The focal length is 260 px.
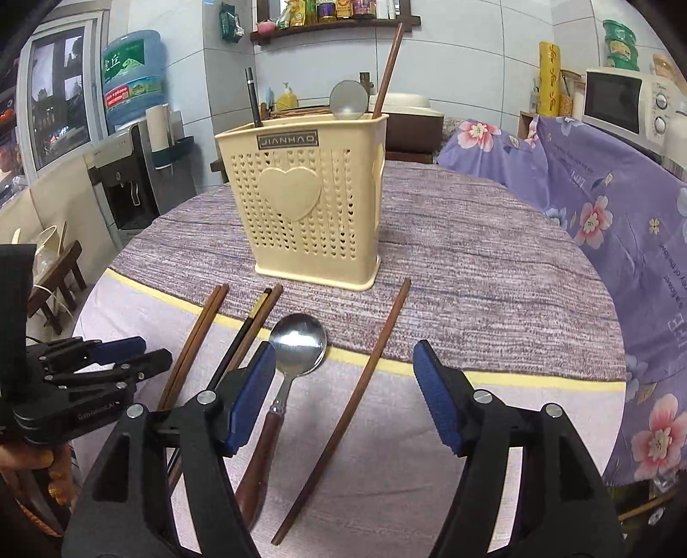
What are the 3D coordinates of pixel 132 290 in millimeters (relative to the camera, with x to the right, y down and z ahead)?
(-285, 19, 270)

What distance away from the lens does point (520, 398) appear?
0.483 ft

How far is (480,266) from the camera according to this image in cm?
27.2

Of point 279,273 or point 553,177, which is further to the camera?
point 553,177

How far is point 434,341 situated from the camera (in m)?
0.202

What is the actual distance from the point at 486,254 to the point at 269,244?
250 millimetres

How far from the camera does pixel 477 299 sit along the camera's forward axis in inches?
9.13

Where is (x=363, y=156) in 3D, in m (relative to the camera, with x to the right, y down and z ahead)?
(0.013, -0.084, 0.170)

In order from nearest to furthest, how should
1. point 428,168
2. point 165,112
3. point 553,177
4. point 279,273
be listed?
point 279,273 → point 428,168 → point 165,112 → point 553,177

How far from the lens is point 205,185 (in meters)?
0.973

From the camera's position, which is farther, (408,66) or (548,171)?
(408,66)

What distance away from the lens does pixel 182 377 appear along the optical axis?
17.8 cm

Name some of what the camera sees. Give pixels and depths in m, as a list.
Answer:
- lone chopstick (364, 378): 0.179 m
- spoon (296, 343): 0.186 m
- holder (309, 202): 0.207 m
- cloth (493, 266): 0.270 m

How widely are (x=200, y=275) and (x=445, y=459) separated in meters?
0.309

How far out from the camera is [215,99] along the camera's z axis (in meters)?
0.773

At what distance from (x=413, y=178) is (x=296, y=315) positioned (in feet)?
1.371

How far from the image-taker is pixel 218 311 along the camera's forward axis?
0.240 metres

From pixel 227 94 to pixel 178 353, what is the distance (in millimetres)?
1101
